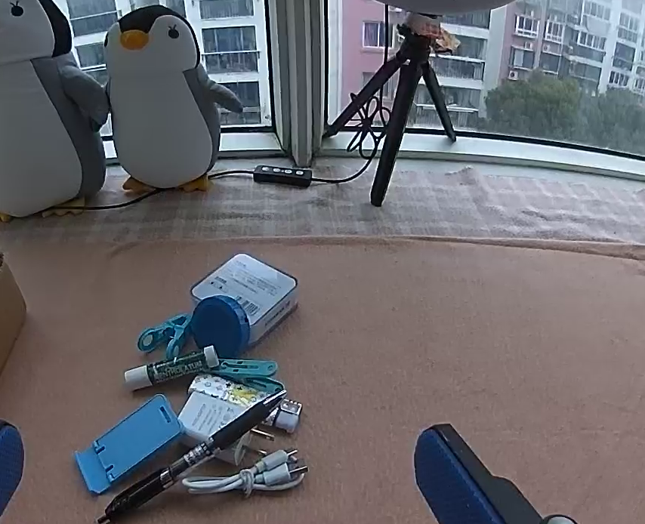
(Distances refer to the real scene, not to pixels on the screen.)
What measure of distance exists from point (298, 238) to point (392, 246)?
96 mm

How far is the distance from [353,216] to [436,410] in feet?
0.81

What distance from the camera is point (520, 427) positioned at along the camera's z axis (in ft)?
1.04

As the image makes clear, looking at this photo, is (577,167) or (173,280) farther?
(577,167)

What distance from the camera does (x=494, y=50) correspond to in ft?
1.91

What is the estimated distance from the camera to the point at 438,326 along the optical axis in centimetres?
39.0

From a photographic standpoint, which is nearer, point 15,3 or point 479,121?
point 15,3

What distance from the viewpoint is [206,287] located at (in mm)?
374

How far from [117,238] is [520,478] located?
44.1 centimetres

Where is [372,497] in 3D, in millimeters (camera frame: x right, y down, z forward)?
(38, 148, 272)

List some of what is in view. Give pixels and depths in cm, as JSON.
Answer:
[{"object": "black pen", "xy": [190, 457], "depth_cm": 25.4}, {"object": "round blue case", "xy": [222, 324], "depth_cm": 33.6}, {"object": "white box", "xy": [250, 288], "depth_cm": 37.6}, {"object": "glue stick", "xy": [170, 368], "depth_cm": 31.6}, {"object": "teal clips", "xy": [166, 332], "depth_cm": 35.3}, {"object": "blue phone stand", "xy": [126, 440], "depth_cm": 27.0}]

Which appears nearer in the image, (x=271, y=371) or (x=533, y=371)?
(x=271, y=371)

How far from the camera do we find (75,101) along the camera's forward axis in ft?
1.47

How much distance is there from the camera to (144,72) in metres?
0.44

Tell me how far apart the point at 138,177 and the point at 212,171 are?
9.8cm

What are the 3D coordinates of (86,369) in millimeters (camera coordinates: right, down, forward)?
(-185, 86, 328)

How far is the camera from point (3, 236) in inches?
18.01

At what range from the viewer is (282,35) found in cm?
50.2
